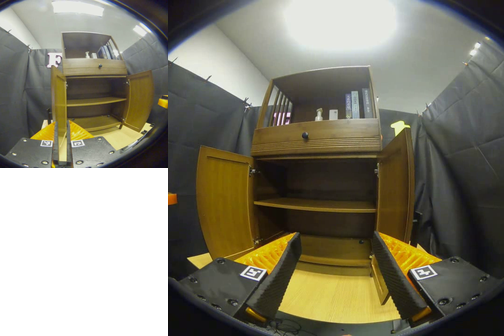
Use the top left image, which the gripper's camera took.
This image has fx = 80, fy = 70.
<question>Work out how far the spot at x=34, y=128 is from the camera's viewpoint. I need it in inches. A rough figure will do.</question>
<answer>Roughly 32 inches</answer>
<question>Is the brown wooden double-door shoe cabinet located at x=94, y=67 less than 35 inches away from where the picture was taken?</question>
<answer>Yes</answer>
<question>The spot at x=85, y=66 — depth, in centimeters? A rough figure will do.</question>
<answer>Roughly 60 centimeters</answer>
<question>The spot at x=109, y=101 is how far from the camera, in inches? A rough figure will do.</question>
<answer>Roughly 24 inches</answer>
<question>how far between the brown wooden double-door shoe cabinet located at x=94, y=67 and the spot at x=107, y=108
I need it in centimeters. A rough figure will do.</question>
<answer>Roughly 69 centimeters</answer>
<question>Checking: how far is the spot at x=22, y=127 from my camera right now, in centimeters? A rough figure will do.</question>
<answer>Roughly 58 centimeters</answer>
